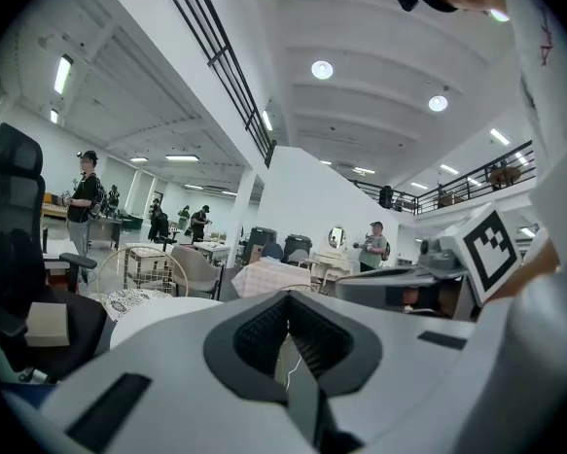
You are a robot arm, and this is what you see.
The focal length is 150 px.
**Question:** closer one? point (224, 250) / point (410, 179)
**Answer:** Point (224, 250).

**Question:** closer one? point (271, 144) / point (343, 152)
**Answer:** Point (271, 144).

**Question:** closer one? point (186, 143) / point (182, 115)
**Answer:** Point (182, 115).

**Question:** Distance between point (339, 260) and point (271, 144) please
**Answer:** 4.05 metres.

**Question:** please estimate depth for point (339, 260)
**Answer:** 3.46 metres.

**Question:** What's the length of the vector from point (343, 152) to point (182, 115)?
**Answer:** 7.27 metres.

**Question:** If you measured straight from point (410, 179) to point (186, 143) with a ruler, what would you get?
**Answer:** 9.32 metres.

